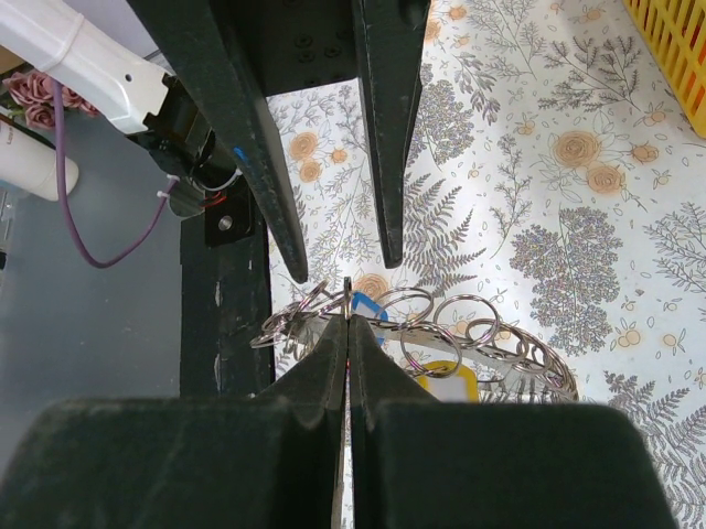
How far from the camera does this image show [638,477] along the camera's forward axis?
0.098 ft

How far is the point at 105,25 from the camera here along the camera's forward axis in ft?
2.256

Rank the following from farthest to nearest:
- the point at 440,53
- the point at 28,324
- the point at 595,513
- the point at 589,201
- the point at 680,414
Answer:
1. the point at 28,324
2. the point at 440,53
3. the point at 589,201
4. the point at 680,414
5. the point at 595,513

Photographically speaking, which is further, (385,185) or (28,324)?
(28,324)

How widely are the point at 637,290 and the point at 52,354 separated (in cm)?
70.1

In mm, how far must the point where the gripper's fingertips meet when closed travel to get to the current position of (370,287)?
290

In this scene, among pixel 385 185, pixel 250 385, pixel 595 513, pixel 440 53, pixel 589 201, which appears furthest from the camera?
pixel 440 53

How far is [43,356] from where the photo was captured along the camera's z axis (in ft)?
1.972

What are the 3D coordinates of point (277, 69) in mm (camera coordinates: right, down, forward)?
(-28, -73, 158)

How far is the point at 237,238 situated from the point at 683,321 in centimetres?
44.8

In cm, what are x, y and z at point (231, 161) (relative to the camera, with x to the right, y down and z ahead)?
(-15.0, -13.2, 53.1)

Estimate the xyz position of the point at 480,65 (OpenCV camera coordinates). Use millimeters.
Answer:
(140, -224, 473)

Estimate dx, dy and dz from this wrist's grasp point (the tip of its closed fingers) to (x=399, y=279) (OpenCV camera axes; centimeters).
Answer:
(4.7, -0.9, 28.0)

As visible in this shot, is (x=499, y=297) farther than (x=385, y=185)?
Yes

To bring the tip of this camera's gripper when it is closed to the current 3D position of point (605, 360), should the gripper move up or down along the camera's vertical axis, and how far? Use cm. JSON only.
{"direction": "down", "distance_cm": 5.3}

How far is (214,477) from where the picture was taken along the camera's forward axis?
0.030 metres

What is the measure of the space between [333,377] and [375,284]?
0.348m

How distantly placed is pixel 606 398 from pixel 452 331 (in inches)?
5.09

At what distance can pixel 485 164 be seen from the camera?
0.433m

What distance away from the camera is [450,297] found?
0.404 metres

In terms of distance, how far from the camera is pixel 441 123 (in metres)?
0.468

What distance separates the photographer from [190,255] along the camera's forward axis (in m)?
0.551

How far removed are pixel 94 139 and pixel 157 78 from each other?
390 mm

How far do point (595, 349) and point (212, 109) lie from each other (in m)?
0.341

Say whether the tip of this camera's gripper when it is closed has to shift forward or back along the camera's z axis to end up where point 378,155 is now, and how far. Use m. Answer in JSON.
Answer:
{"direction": "back", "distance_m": 0.019}

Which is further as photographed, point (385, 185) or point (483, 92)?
point (483, 92)

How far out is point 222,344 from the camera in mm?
487
